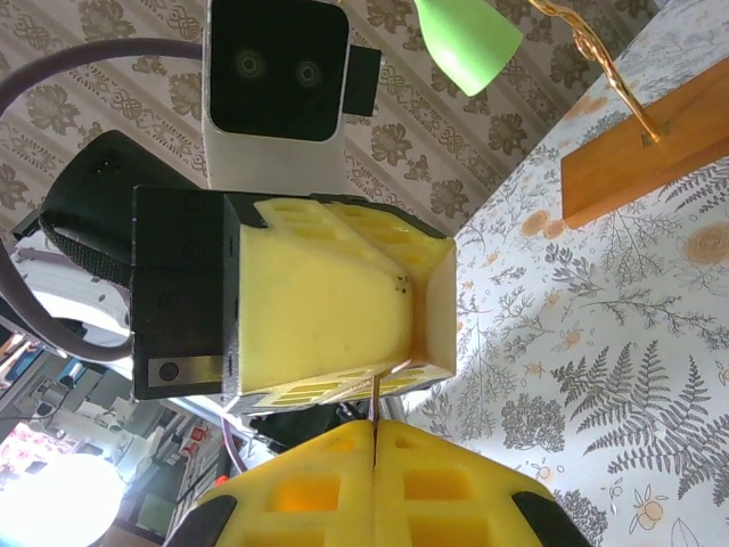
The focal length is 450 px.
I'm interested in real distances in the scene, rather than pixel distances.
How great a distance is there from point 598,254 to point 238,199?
0.413 m

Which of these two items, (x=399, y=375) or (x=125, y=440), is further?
(x=125, y=440)

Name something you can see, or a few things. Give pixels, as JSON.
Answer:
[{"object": "key", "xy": [376, 408]}]

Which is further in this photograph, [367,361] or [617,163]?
[617,163]

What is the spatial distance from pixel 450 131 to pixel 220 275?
0.653 m

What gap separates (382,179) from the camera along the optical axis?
2.403 feet

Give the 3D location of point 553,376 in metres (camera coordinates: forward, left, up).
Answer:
(0.392, -0.164, -0.091)

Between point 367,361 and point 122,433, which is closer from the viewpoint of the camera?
point 367,361

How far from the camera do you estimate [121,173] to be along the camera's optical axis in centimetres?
19.3

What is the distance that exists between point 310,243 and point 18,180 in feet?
2.525

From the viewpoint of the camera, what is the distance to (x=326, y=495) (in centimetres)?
7.3

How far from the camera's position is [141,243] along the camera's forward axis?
128 mm

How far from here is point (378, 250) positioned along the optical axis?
3.46 inches

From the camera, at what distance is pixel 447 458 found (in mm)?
73

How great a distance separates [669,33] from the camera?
57.1 cm

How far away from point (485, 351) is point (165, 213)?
0.411m

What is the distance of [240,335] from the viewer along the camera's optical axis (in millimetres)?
88

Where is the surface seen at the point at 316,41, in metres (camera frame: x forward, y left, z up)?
(0.133, 0.016, 0.069)
